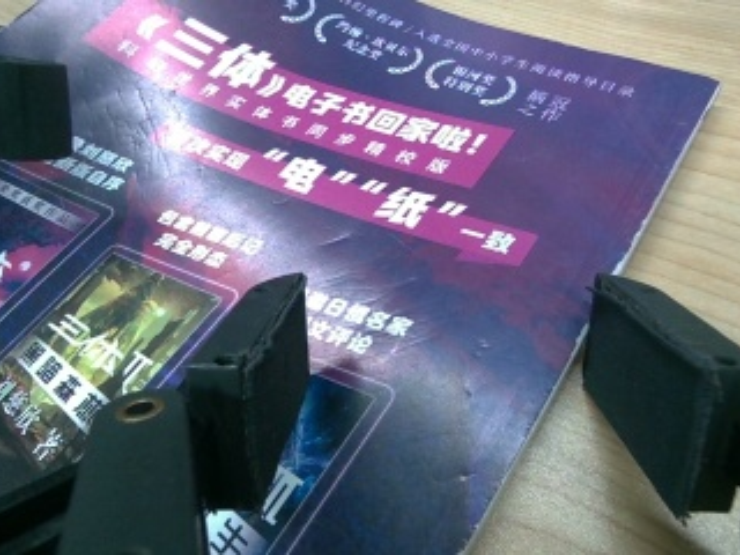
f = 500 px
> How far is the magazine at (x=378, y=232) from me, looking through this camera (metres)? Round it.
Approx. 0.12 m
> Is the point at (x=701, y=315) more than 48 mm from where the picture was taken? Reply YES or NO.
YES
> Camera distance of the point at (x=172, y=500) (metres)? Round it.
Approx. 0.05 m
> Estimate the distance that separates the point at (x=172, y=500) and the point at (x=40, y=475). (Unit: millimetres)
Approx. 80 mm
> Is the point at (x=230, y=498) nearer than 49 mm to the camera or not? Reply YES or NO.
NO
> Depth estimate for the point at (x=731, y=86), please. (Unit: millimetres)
Approx. 137 mm
